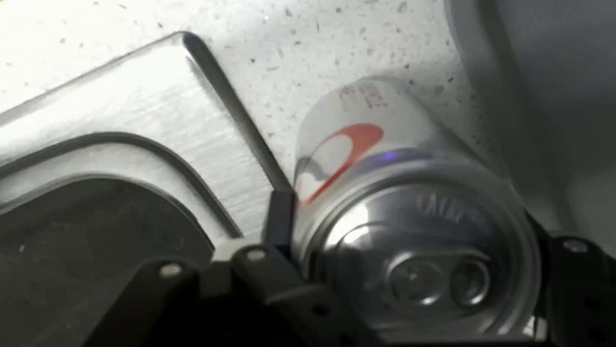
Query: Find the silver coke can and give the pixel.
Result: (401, 217)
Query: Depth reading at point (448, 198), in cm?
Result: 12.9 centimeters
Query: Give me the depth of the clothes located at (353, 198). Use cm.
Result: Not in this picture
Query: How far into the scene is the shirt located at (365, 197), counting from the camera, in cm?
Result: Shirt not visible
